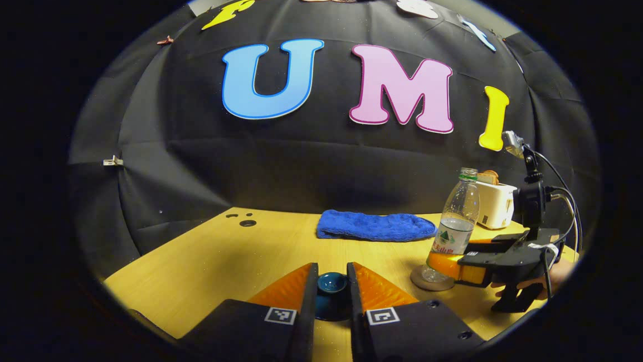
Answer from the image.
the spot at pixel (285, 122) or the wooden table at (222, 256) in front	The wooden table at (222, 256).
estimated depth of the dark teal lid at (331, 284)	11.7 centimetres.
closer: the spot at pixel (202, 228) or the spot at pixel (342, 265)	The spot at pixel (342, 265).
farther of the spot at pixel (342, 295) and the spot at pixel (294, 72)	The spot at pixel (294, 72).
